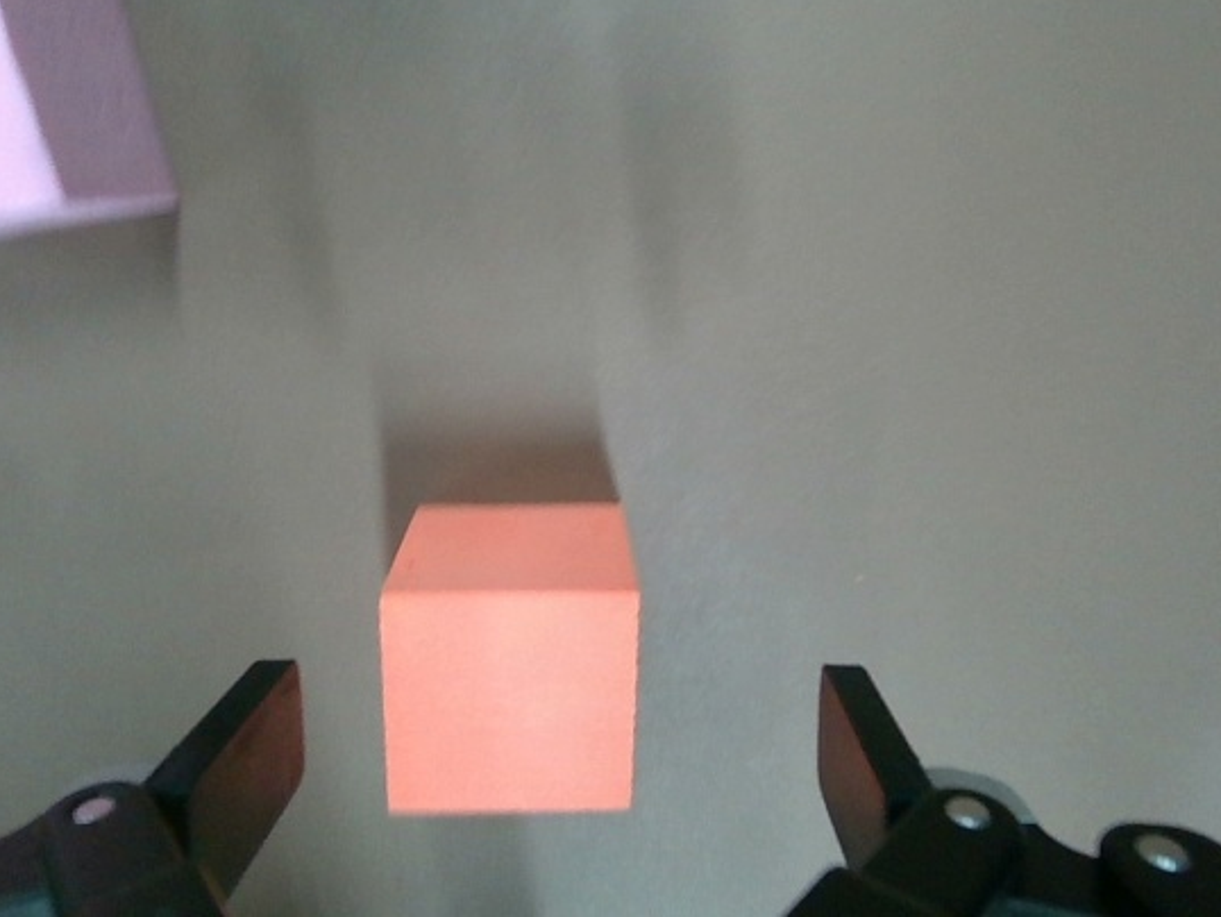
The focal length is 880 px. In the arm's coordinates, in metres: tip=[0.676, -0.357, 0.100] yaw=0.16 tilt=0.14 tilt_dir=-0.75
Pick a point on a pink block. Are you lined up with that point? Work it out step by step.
Pink block: at (14, 105)
Where the gripper would land: (555, 605)
Error right in the picture ≈ -0.106 m
Error up in the picture ≈ 0.115 m
Picture right, in the arm's axes = (cos(yaw), sin(yaw)) = (cos(0.16), sin(0.16)) = (0.987, 0.159)
Picture up, in the arm's axes = (-sin(yaw), cos(yaw)) = (-0.159, 0.987)
Move = error right × picture right + error up × picture up = -0.106 × (0.987, 0.159) + 0.115 × (-0.159, 0.987) = (-0.123, 0.097) m
Goal = tip + move = (0.676, -0.357) + (-0.123, 0.097) = (0.553, -0.260) m
Length of the move = √((-0.123)² + 0.097²) = 0.157 m
Lined up (within 0.02 m)? 0.157 ≥ 0.02, so no
